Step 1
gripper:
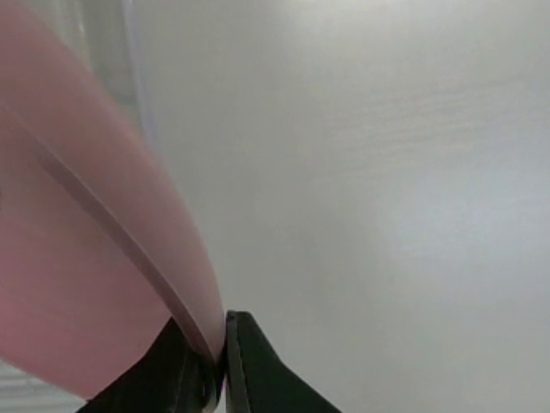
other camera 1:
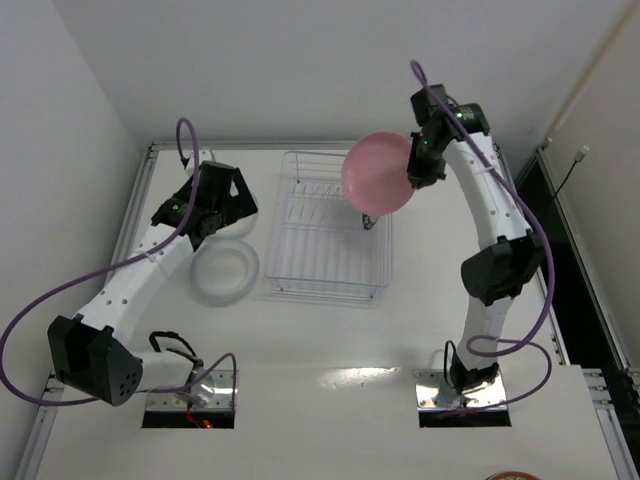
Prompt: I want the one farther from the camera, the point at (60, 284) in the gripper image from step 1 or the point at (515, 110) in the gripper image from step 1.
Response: the point at (515, 110) in the gripper image from step 1

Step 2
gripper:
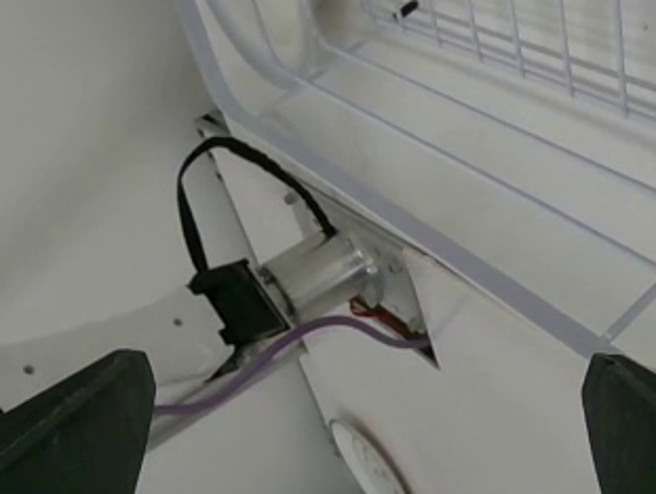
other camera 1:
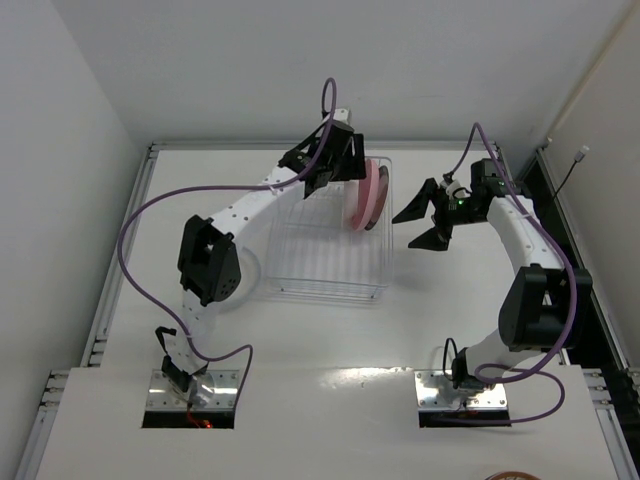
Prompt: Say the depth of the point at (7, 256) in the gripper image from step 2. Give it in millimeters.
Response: 966 mm

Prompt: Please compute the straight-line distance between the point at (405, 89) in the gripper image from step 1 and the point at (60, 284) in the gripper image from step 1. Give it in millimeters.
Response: 250 mm

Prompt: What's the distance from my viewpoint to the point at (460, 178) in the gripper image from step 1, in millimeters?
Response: 397 mm

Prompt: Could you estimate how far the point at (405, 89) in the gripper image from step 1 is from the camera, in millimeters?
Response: 376 mm

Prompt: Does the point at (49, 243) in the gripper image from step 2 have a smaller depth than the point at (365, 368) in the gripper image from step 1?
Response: no

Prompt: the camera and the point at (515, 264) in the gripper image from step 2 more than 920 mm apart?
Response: no

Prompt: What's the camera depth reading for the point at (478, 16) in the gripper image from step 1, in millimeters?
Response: 363 mm

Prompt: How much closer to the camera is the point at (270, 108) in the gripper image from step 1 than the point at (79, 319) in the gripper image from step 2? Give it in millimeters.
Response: 661 mm

